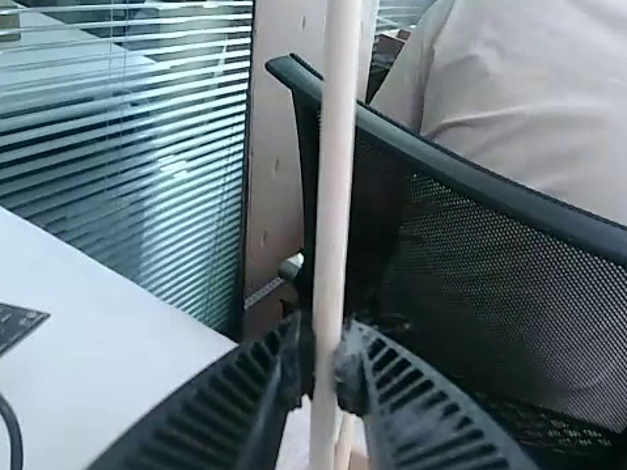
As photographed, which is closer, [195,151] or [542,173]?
[542,173]

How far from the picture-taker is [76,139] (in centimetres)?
87.2

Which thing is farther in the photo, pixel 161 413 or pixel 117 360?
pixel 117 360

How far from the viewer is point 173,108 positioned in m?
1.00

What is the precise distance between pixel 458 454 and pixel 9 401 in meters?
0.41

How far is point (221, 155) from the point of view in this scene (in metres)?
1.14

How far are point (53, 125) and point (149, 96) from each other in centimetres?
16.9

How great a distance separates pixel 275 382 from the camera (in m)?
0.11

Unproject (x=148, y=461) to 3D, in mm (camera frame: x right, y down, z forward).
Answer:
(-24, 33, 89)

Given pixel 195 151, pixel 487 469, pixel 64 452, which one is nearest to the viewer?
pixel 487 469

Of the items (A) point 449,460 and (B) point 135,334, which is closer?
(A) point 449,460

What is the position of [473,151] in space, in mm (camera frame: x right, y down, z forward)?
(163, -85, 601)

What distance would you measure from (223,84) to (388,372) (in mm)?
1025

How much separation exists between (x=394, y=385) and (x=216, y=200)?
3.597 feet

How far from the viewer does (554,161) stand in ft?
1.84

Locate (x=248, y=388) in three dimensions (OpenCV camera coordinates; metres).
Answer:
(-0.011, 0.027, 0.105)

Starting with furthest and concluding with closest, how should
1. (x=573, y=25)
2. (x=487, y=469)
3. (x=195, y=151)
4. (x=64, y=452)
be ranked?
(x=195, y=151) > (x=573, y=25) > (x=64, y=452) > (x=487, y=469)

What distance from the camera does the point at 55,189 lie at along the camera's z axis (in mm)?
869

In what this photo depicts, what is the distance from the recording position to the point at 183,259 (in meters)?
1.16

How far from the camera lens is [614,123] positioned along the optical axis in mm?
538

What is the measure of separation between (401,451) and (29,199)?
858 mm

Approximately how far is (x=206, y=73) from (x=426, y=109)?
0.50 m

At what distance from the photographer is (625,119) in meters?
0.54
